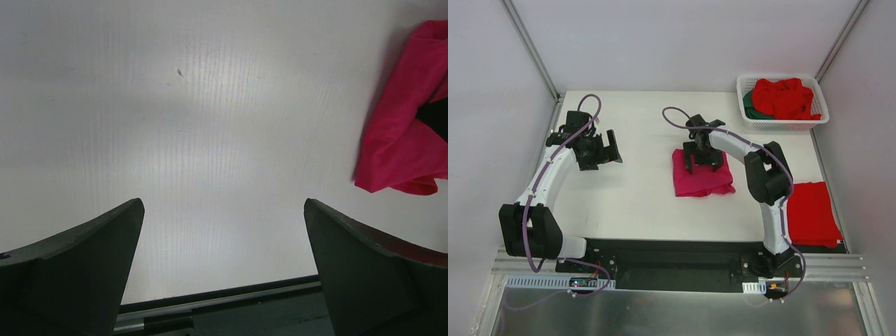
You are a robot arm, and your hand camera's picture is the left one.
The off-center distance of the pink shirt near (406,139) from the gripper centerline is 22.7 cm right.
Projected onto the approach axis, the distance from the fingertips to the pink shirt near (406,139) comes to 15.6 cm.
